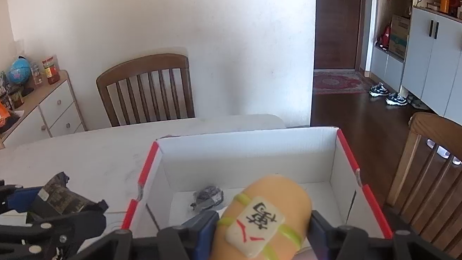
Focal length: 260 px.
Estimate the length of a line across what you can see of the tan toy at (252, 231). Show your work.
Actual size ≈ 3.9 cm
Edge pixels: (224, 212), (291, 258)
Apparent size = √((291 − 224)² + (258 − 212)²) = 81 px
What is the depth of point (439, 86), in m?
1.672
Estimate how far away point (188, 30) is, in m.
1.045
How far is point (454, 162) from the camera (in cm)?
151.3
